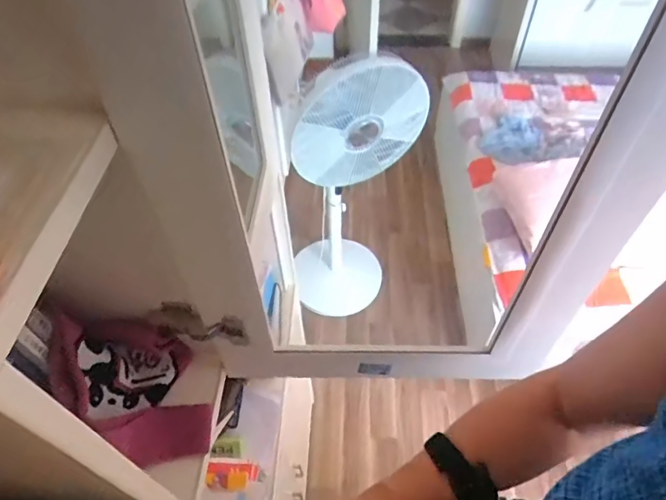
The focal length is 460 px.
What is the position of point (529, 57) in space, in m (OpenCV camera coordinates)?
(0.997, -0.978, 2.327)

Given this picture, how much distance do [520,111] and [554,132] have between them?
23.3 cm

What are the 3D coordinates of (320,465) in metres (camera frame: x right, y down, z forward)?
(-0.043, 0.740, 1.572)

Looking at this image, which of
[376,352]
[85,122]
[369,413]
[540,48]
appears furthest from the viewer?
[540,48]

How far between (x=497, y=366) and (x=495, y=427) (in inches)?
5.67

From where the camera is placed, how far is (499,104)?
88.07 inches

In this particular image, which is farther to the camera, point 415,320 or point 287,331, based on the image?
point 415,320

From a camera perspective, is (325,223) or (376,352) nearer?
(376,352)

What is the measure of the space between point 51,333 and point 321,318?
1671 millimetres

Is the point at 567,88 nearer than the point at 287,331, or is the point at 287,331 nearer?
the point at 287,331

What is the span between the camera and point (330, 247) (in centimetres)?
206.9

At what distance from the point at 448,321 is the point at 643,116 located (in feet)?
6.124

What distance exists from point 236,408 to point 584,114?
79.98 inches

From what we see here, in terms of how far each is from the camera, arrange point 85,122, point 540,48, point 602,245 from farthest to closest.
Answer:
1. point 540,48
2. point 602,245
3. point 85,122

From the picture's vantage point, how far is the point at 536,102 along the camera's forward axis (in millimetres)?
2208

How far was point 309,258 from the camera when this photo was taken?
2055 mm

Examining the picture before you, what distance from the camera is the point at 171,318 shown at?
520 millimetres

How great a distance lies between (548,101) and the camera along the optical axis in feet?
7.238

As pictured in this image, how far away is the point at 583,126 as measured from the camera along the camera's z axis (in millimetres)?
2069

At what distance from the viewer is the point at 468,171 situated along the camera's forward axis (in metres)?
1.894

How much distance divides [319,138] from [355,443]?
41.02 inches

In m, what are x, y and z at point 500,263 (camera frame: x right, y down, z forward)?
(0.571, 0.045, 1.562)

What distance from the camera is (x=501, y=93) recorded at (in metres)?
2.253
